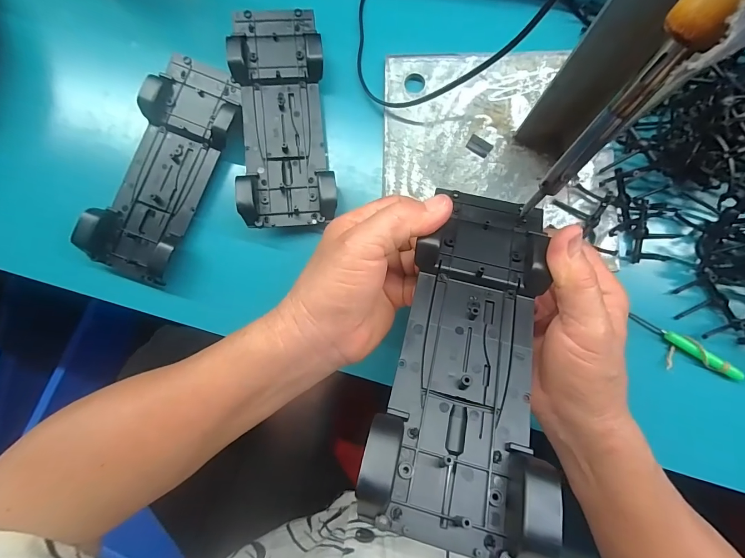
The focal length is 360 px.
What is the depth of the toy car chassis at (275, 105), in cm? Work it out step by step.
Opposite edges: (275, 10), (288, 226)
Physical span ≈ 18.7 cm
Span in pixels = sqrt((288 - 275)^2 + (226 - 10)^2) = 216 px
Distance from the camera = focal length * physical span / span in pixels = 360 * 18.7 / 216 = 31.2 cm
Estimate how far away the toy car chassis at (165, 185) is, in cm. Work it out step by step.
Opposite edges: (206, 65), (112, 270)
Physical span ≈ 19.2 cm
Span in pixels = sqrt((206 - 112)^2 + (270 - 65)^2) = 226 px
Distance from the camera = focal length * physical span / span in pixels = 360 * 19.2 / 226 = 30.6 cm
